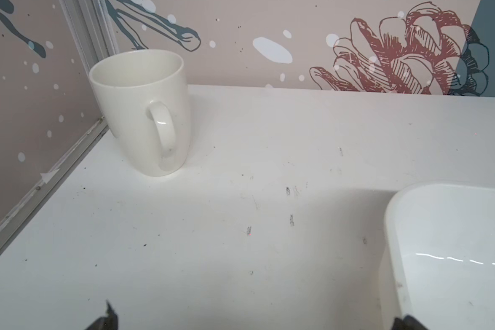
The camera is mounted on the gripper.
A gripper closing on the mug at 143,130 needs an opening of about 74 millimeters.
The distance from the camera to the mug at 143,130 comes out to 249 millimeters.
